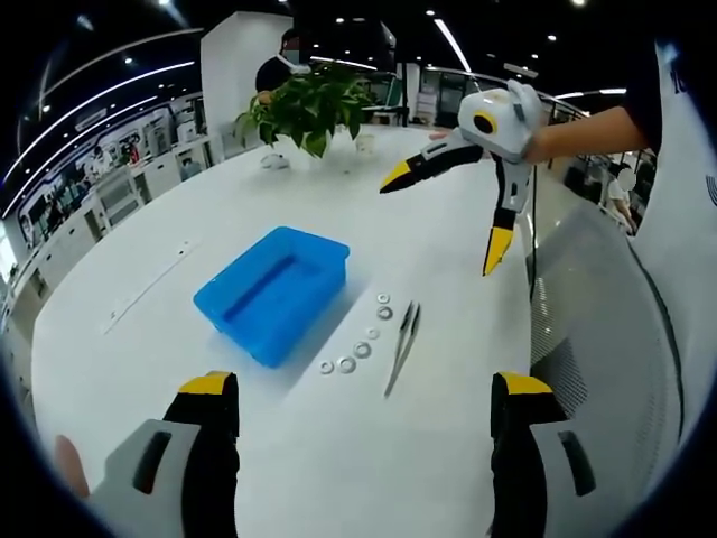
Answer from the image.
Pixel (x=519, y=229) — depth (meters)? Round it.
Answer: Its depth is about 0.43 meters.
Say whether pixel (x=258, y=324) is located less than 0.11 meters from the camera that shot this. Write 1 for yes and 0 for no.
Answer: 0
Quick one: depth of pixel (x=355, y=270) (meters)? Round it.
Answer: Approximately 0.33 meters.
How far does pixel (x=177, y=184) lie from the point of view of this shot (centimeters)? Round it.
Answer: Estimated at 181 centimeters.
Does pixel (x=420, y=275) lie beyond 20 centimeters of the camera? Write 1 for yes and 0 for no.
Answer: 1
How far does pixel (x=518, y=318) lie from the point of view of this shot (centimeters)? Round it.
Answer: 26 centimeters from the camera.
